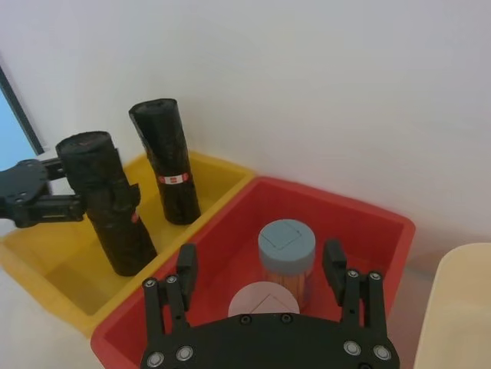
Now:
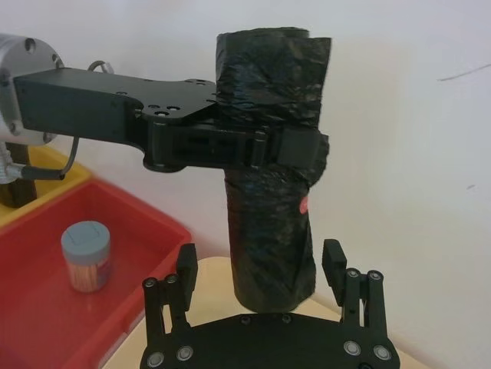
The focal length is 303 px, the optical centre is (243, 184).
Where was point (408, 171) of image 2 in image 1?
out of view
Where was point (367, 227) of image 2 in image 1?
out of view
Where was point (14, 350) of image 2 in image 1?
out of view
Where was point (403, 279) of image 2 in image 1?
out of view
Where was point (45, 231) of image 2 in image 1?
[225, 244]
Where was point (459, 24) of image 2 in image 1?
out of view
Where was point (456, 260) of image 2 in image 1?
out of view
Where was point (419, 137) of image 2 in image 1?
out of view
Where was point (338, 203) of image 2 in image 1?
out of view
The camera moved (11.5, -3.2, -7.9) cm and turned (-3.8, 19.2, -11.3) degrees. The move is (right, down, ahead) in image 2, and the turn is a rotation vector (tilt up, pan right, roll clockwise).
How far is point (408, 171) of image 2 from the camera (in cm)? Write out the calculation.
Match in image 1: out of view, so can't triangulate
Estimated depth ≈ 26.2 cm
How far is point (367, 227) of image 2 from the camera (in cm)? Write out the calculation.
Match in image 1: out of view, so can't triangulate
Estimated depth ≈ 30.2 cm
